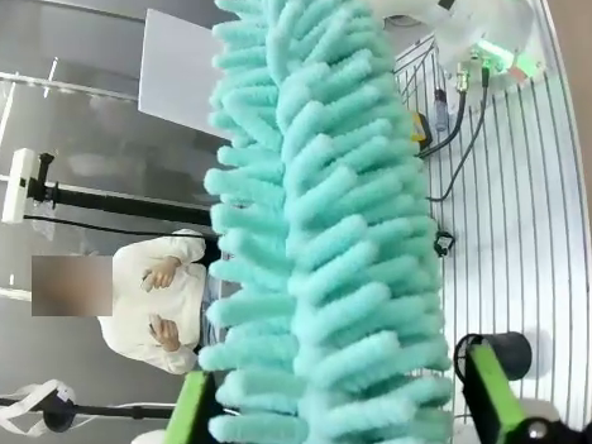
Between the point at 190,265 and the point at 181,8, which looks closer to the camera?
the point at 190,265

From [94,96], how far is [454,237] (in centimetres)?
255.3

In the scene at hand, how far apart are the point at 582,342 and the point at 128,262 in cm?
159.3

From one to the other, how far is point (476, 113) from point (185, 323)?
4.542 feet

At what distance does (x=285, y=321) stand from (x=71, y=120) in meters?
2.88

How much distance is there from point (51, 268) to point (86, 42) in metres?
1.84

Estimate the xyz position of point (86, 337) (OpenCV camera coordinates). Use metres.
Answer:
(-1.162, 0.626, 2.278)

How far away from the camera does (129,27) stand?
109.00 inches

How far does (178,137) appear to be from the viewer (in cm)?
283.2

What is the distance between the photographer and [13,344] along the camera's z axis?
2106 millimetres

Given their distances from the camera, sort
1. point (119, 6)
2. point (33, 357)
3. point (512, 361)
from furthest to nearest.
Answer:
point (119, 6) → point (33, 357) → point (512, 361)

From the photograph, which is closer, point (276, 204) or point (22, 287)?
point (276, 204)

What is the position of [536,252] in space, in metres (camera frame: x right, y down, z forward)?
(0.375, 0.047, 0.641)

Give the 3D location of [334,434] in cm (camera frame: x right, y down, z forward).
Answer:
(1.0, 5.8, 11.5)

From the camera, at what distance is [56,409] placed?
1.04 m

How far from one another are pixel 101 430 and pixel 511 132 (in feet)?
7.85

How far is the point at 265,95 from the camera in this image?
171 millimetres

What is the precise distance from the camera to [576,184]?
1.926 ft

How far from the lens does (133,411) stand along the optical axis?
1143 millimetres

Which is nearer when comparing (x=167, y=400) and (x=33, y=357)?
(x=33, y=357)

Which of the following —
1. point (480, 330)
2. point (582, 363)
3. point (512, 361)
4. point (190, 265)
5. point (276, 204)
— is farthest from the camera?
point (190, 265)

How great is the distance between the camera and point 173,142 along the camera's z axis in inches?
110.68

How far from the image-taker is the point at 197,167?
2.83 metres
